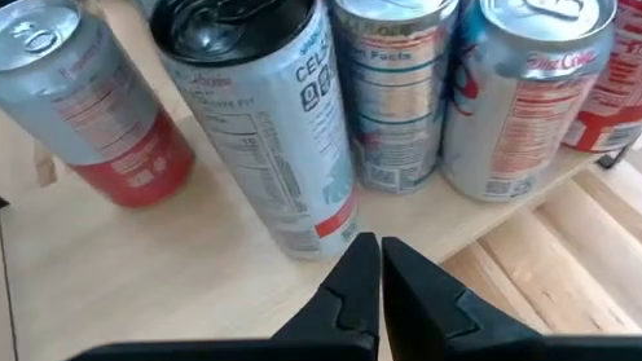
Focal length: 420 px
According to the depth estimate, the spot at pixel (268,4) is 12.6 cm from the camera.
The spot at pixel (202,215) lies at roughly 28.3 cm from the camera.
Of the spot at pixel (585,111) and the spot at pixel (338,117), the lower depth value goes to the spot at pixel (338,117).
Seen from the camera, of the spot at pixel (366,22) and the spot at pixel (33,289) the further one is the spot at pixel (33,289).
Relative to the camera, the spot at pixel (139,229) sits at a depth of 28.4 cm.
